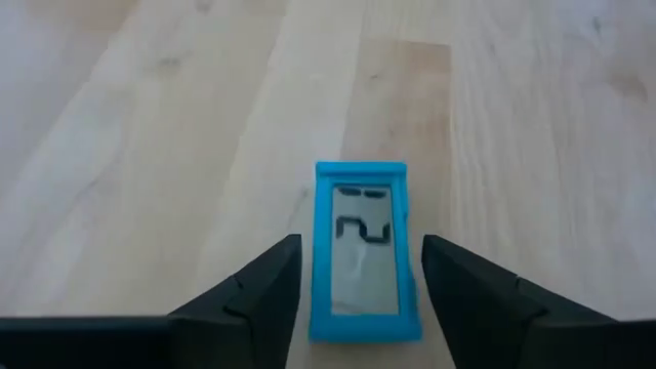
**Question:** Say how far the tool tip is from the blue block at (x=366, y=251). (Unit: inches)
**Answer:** 0.1 inches

